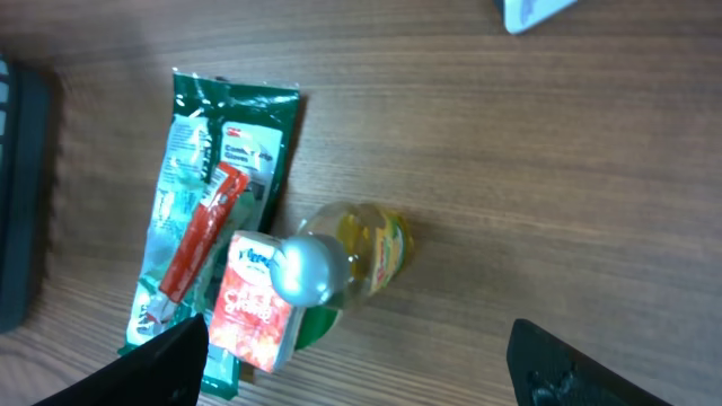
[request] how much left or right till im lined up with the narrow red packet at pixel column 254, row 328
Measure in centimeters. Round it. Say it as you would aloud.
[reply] Six centimetres to the left.
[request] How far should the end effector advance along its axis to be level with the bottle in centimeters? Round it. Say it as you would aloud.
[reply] Eight centimetres.
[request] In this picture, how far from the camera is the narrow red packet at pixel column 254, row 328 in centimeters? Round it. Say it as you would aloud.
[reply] Twenty-two centimetres.
